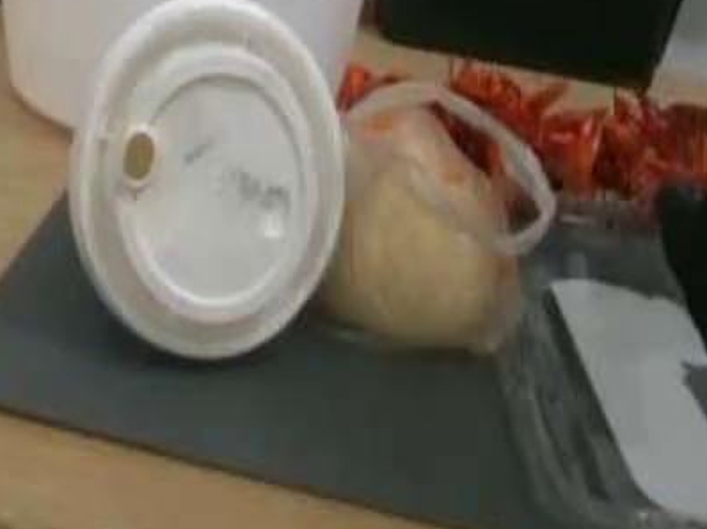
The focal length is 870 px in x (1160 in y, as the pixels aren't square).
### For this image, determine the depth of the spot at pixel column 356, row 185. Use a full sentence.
Along the camera's viewing axis, the spot at pixel column 356, row 185 is 31.5 cm out.

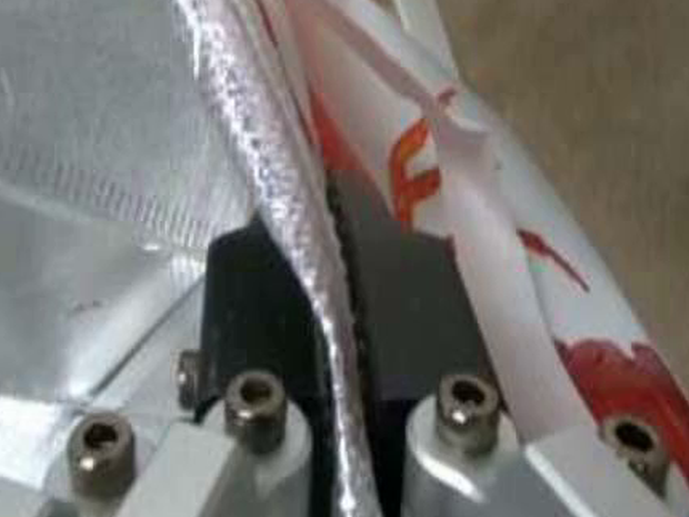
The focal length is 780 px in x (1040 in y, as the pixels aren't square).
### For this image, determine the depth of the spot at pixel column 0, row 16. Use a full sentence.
Along the camera's viewing axis, the spot at pixel column 0, row 16 is 19.1 cm out.

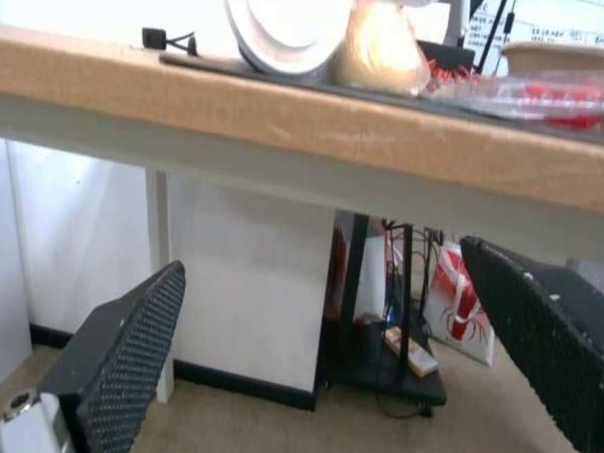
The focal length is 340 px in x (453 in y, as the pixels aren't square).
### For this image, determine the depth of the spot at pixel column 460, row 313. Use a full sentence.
Along the camera's viewing axis, the spot at pixel column 460, row 313 is 136.8 cm out.

